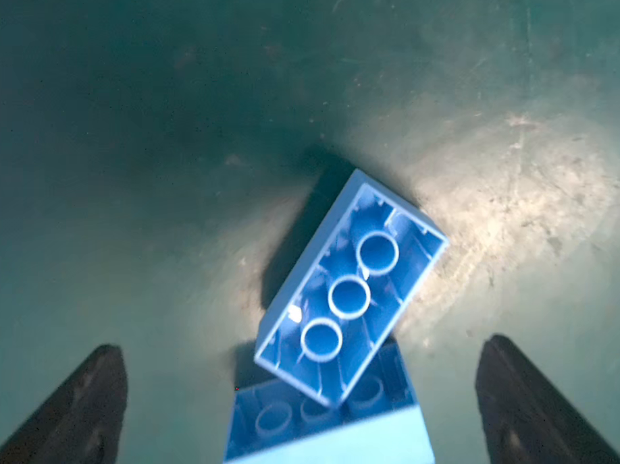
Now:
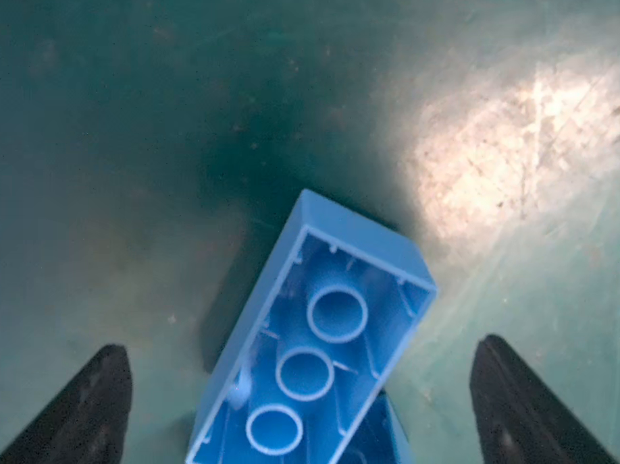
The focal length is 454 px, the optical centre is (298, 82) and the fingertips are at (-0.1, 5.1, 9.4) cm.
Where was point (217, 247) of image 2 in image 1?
[284, 209]
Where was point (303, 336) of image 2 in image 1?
[350, 269]
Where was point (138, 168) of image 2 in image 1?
[238, 142]
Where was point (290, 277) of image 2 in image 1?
[348, 222]
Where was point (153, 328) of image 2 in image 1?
[228, 269]
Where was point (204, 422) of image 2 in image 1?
[270, 333]
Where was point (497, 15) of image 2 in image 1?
[497, 64]
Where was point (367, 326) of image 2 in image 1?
[397, 265]
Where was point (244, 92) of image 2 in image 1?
[320, 96]
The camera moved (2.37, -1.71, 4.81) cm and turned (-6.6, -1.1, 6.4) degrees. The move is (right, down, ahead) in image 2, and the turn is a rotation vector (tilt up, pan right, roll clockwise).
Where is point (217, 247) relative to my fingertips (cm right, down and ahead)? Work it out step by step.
Match in image 1: (284, 209)
Lens distortion: small
Corrected for the turn = (284, 209) rotated by (6.6, 1.1, -6.4) degrees = (304, 154)
Disparity in y = 154 - 247 = -93 px
Pixels from centre = 154 - 82 = 72 px
Depth = (focal length · move down - pixels from centre · move ahead) / disparity = (454 · (-1.71) - 72 · 4.81) / (-93) = (-776.34 - 346.32) / (-93) = -1122.66 / (-93) = 12.1 cm
Right of the camera ≈ -2.1 cm
Down from the camera ≈ 4.1 cm
Offset = (right, down, depth) - fingertips = (-2.1, 4.1, 12.1) - (-0.1, 5.1, 9.4) = (-2.0, -1.0, 2.7) cm
Would the fingertips close on that exact spot? no
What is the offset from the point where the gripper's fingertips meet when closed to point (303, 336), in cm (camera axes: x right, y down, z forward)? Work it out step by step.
Match in image 1: (350, 269)
Lens distortion: small
Corrected for the turn = (350, 269) rotated by (6.6, 1.1, -6.4) degrees = (374, 204)
Disparity in y = 204 - 336 = -132 px
Pixels from centre = 204 - 82 = 122 px
Depth = (focal length · move down - pixels from centre · move ahead) / disparity = (454 · (-1.71) - 122 · 4.81) / (-132) = (-776.34 - 586.82) / (-132) = -1363.16 / (-132) = 10.3 cm
Right of the camera ≈ 0.1 cm
Down from the camera ≈ 5.4 cm
Offset = (right, down, depth) - fingertips = (0.1, 5.4, 10.3) - (-0.1, 5.1, 9.4) = (0.2, 0.3, 0.9) cm
Would the fingertips close on that exact spot? maybe
